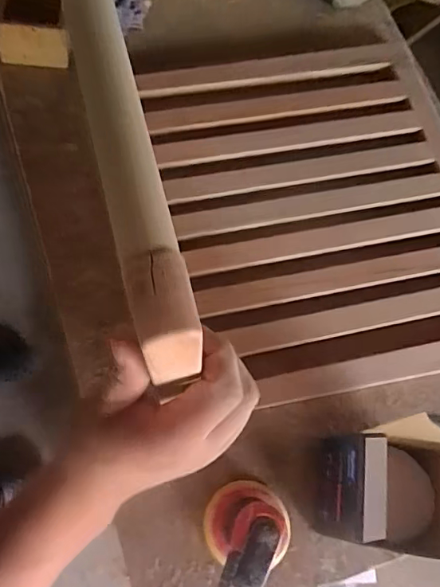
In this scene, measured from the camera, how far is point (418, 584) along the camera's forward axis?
1.38m

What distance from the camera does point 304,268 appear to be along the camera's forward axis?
808 millimetres

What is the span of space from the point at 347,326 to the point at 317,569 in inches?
13.64

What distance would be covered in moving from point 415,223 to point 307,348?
295 mm

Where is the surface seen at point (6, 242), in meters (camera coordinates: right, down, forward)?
(-0.684, -0.161, 1.489)

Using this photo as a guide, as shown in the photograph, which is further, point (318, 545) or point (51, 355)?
point (51, 355)

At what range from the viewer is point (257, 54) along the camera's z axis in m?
0.91

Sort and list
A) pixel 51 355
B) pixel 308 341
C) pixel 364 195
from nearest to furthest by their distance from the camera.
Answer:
pixel 308 341, pixel 364 195, pixel 51 355

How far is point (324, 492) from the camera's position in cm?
70.7

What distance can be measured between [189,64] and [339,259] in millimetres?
437

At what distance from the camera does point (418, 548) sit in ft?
2.02

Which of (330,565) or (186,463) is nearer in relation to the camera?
(186,463)

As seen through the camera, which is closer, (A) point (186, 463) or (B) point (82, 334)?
(A) point (186, 463)

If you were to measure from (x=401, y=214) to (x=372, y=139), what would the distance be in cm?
14.8

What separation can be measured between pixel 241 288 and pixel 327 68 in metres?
0.46

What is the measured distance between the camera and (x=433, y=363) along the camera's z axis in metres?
0.80

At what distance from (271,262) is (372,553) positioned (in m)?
0.43

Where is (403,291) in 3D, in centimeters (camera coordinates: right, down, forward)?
(27.9, 0.0, 82.7)

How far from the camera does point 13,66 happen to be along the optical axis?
835mm

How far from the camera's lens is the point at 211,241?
2.573 feet

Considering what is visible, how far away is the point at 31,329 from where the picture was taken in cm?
139.1

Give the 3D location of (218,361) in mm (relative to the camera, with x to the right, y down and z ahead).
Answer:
(-3, 40, 283)

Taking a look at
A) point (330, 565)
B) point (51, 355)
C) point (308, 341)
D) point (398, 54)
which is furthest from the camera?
point (51, 355)
